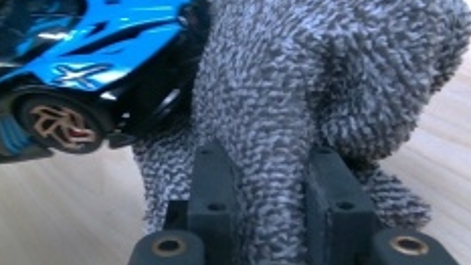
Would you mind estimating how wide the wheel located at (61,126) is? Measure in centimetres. It measures about 2.2cm.
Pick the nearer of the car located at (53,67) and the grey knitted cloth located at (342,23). Closer: the grey knitted cloth
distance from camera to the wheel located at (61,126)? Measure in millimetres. Looks like 112mm.
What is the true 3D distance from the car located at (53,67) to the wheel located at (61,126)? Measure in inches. Roughly 0.6in in a straight line.
